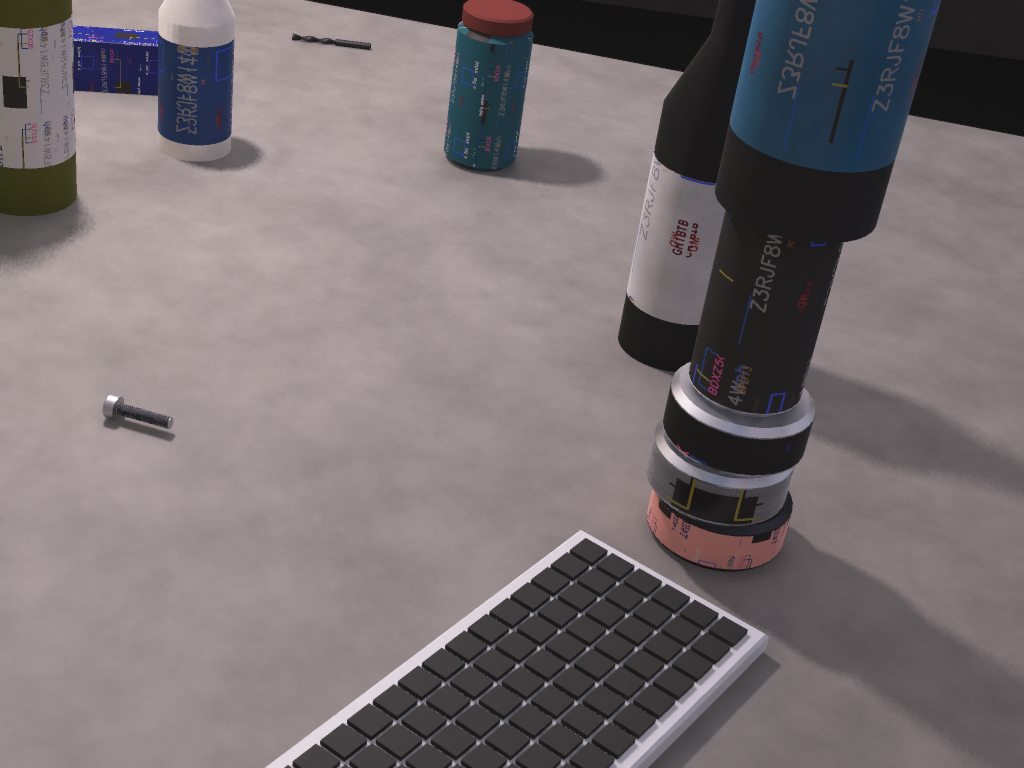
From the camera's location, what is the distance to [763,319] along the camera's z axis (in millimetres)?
824

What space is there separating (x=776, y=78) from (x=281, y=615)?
0.39 m

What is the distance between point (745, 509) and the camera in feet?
2.88

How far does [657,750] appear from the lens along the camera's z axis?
0.77m

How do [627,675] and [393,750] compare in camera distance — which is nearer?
[393,750]

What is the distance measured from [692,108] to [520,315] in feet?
0.72

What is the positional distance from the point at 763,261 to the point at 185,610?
1.189 feet

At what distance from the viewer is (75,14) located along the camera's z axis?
1.53 m

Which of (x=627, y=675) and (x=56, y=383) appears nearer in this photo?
(x=627, y=675)

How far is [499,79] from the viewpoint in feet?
4.24

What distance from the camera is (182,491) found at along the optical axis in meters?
0.91

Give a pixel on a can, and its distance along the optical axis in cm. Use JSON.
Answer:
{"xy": [761, 319], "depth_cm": 82.4}

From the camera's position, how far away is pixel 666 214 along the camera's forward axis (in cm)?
104.1

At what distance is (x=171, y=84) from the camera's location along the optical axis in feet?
4.11

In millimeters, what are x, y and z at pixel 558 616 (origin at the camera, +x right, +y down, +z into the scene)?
(25, 127, 831)

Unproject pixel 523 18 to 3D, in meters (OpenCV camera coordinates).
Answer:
(0.010, -0.307, 1.277)

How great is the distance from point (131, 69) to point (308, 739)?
0.82 m

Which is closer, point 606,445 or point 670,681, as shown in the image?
point 670,681
